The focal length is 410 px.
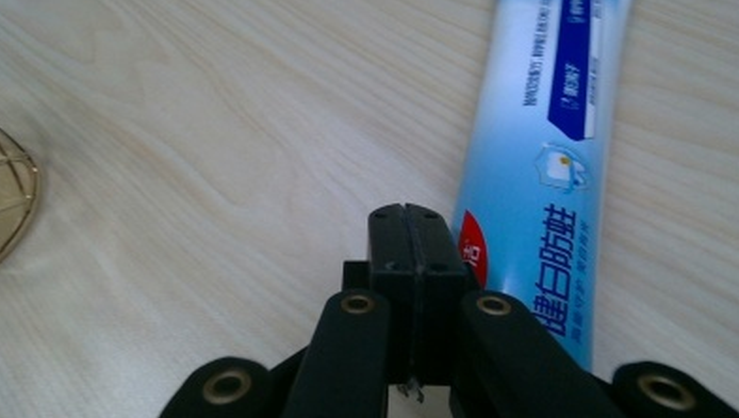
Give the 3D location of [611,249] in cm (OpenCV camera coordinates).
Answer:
(7.6, 1.3, 12.9)

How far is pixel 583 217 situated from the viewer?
0.389 ft

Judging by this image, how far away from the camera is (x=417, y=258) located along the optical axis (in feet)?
0.267

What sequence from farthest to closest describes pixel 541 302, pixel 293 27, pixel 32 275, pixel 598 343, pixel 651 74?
pixel 293 27 > pixel 651 74 > pixel 32 275 > pixel 598 343 > pixel 541 302

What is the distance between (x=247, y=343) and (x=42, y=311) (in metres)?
0.071

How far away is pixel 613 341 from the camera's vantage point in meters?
0.117

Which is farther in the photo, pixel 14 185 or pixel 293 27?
pixel 293 27

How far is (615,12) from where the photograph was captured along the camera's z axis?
0.507ft

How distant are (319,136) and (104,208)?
84mm

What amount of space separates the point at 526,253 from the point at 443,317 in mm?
47

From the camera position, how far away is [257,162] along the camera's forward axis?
15.3 cm

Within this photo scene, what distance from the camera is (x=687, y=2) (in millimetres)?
178

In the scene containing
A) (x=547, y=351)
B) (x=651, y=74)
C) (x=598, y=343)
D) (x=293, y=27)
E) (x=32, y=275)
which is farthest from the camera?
(x=293, y=27)

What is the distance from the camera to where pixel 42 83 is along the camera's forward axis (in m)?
0.180

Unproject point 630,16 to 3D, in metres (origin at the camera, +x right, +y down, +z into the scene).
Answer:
(0.112, -0.083, 0.176)

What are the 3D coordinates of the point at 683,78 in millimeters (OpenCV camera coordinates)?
(121, -51, 159)

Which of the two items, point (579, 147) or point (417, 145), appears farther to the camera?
point (417, 145)

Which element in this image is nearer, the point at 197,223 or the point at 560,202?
the point at 560,202

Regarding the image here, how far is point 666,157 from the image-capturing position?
5.64 inches

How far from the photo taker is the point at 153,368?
0.397ft

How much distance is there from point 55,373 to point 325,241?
0.091 metres

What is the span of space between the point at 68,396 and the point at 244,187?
82 mm

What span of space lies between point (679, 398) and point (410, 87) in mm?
136
